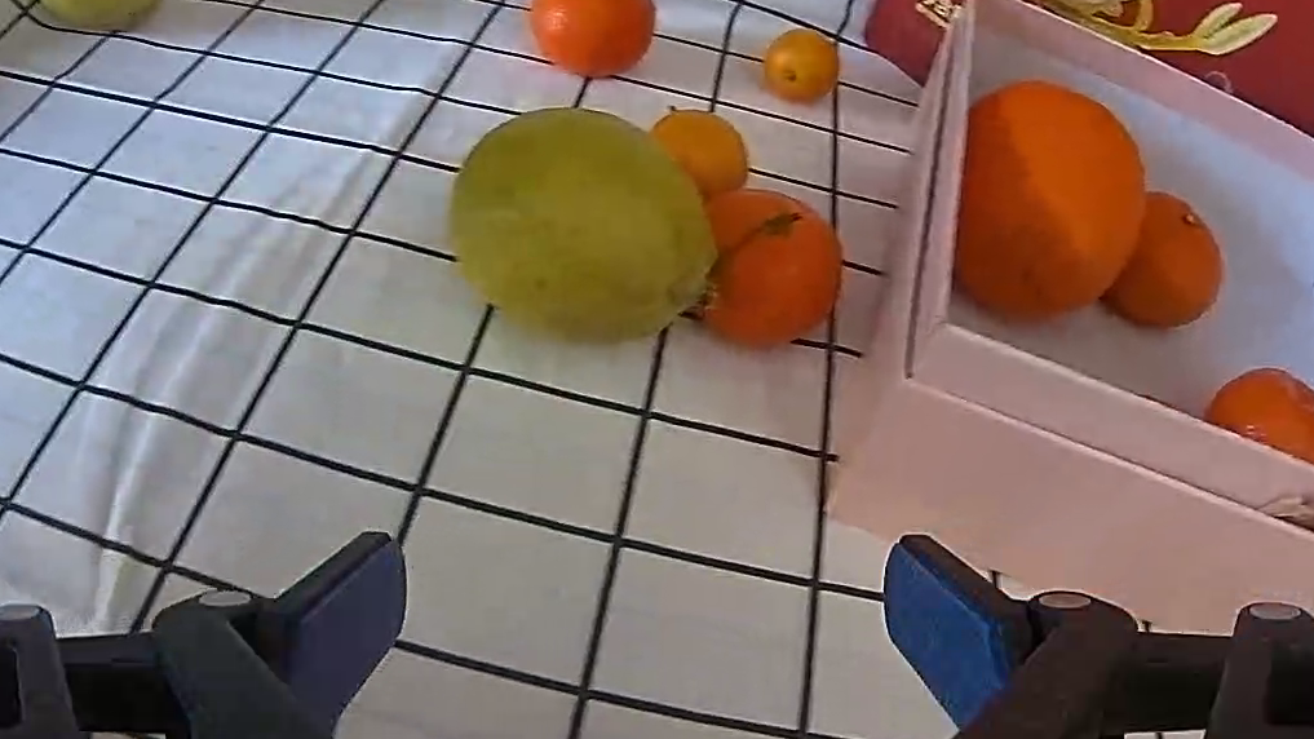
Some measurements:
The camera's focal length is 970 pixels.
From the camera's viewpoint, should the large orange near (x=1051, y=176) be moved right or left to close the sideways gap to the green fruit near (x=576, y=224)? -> Left.
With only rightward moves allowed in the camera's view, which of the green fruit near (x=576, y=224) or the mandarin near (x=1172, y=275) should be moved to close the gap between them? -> The green fruit.
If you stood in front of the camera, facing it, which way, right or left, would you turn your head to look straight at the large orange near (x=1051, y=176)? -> Left.
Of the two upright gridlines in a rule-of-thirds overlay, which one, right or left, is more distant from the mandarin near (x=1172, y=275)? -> Left.
